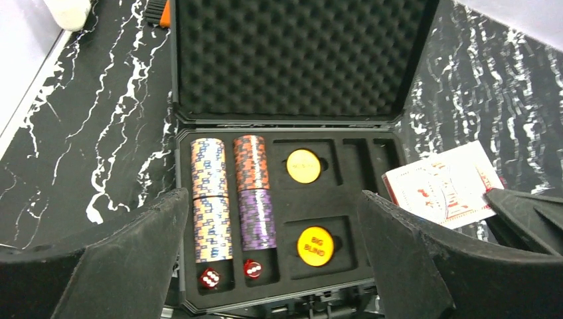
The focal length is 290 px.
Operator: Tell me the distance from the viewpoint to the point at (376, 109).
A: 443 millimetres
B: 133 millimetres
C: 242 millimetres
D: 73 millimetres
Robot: A
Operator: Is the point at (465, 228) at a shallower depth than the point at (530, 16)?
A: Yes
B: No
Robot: A
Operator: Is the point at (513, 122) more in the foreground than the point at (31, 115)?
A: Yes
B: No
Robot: B
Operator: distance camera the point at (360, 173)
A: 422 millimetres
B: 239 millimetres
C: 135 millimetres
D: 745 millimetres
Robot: A
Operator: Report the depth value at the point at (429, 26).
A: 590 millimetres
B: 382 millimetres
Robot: B
